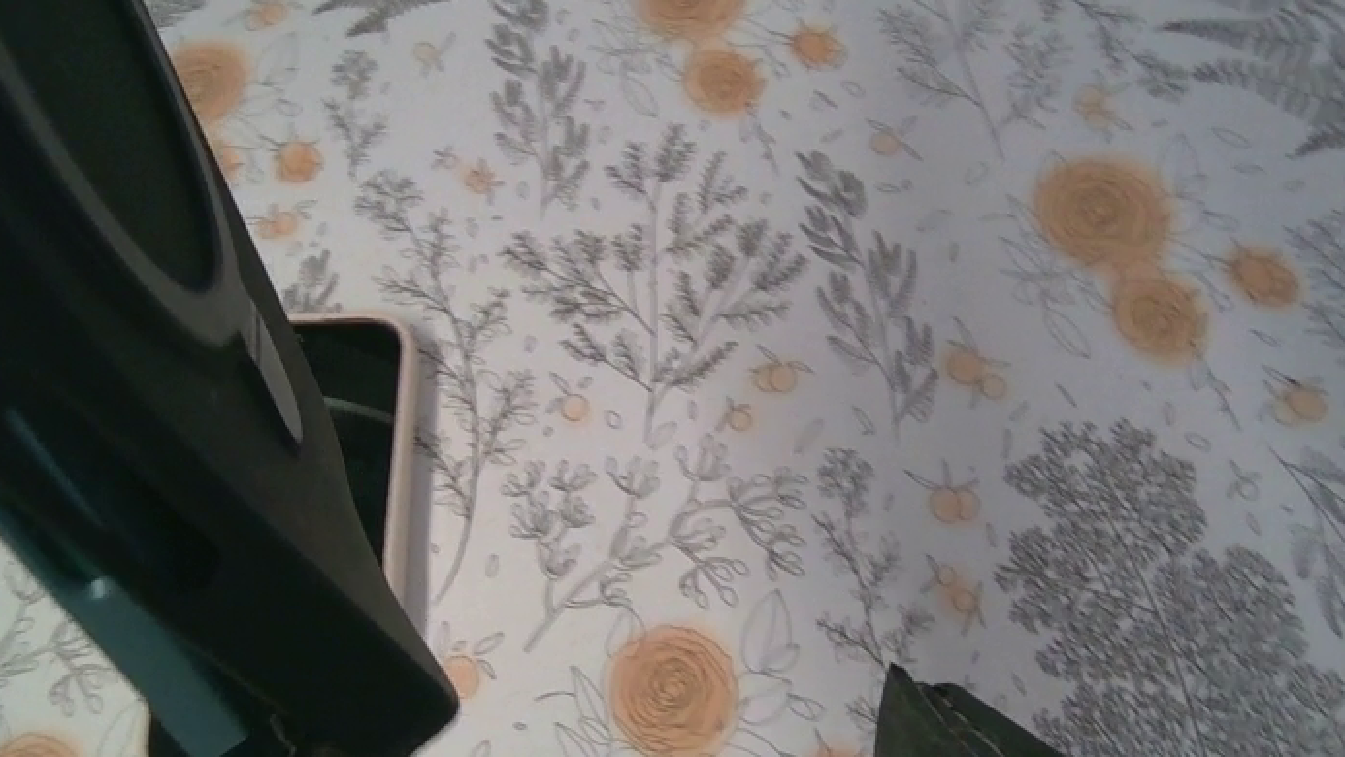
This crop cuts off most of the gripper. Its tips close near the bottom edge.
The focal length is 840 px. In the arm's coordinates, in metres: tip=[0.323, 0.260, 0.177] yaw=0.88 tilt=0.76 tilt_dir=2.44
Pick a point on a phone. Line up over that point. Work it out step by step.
Phone: pixel (356, 342)
Going straight down, the gripper lands at: (634, 726)
Gap right in the image ≈ -0.094 m
Gap up in the image ≈ 0.122 m
Image right, in the arm's axes = (cos(yaw), sin(yaw)) = (cos(0.88), sin(0.88)) = (0.637, 0.771)
Image up, in the arm's axes = (-sin(yaw), cos(yaw)) = (-0.771, 0.637)
Move = gap right × image right + gap up × image up = -0.094 × (0.637, 0.771) + 0.122 × (-0.771, 0.637) = (-0.154, 0.005) m
New position = tip + move = (0.323, 0.260) + (-0.154, 0.005) = (0.169, 0.265) m
Length of the move = √((-0.154)² + 0.005²) = 0.154 m
Lined up before the move (within 0.02 m)? 0.154 ≥ 0.02, so no
